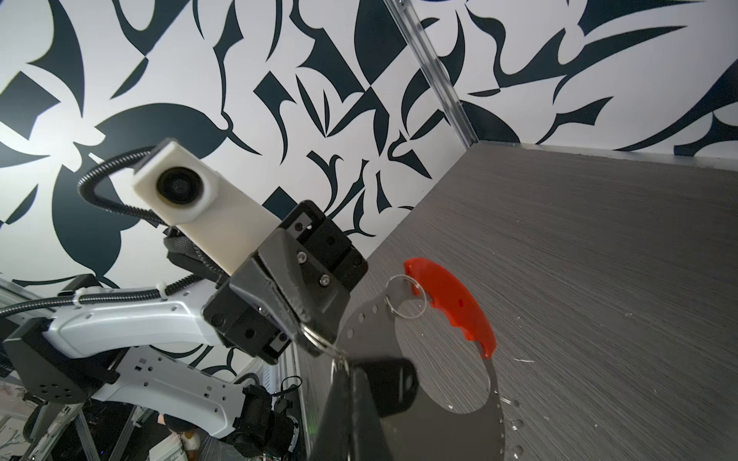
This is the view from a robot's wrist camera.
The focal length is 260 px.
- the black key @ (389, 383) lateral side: Right
